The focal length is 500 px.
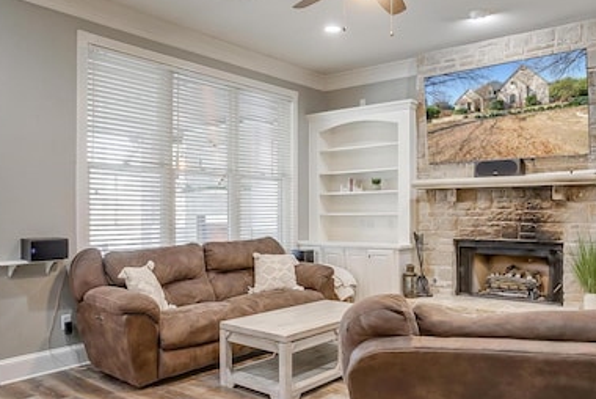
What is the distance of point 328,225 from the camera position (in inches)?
262

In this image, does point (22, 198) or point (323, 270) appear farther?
point (323, 270)

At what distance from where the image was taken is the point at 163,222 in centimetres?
505

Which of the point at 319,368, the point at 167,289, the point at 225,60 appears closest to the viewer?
the point at 319,368

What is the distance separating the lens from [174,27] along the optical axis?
5114 mm

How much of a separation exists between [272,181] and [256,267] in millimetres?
1440

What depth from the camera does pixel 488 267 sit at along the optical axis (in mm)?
5440

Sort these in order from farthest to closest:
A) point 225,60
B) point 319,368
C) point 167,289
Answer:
1. point 225,60
2. point 167,289
3. point 319,368

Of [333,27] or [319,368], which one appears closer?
[319,368]

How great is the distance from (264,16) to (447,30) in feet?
5.92

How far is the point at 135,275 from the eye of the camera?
4172mm

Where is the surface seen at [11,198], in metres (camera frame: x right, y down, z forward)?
(-2.11, 0.00, 4.01)

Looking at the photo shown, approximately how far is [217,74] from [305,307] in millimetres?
2763

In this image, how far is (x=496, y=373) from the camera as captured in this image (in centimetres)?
140

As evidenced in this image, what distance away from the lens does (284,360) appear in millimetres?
3259

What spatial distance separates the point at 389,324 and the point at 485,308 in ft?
11.8

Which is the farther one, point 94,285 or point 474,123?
point 474,123

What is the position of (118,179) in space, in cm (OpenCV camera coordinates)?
(-158, -17, 472)

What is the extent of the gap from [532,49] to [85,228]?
4486mm

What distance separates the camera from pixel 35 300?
13.4ft

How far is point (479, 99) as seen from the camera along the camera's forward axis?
17.1 feet

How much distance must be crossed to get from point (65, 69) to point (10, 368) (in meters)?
2.35

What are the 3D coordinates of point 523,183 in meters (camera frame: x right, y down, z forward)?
(2.25, -0.16, 4.80)
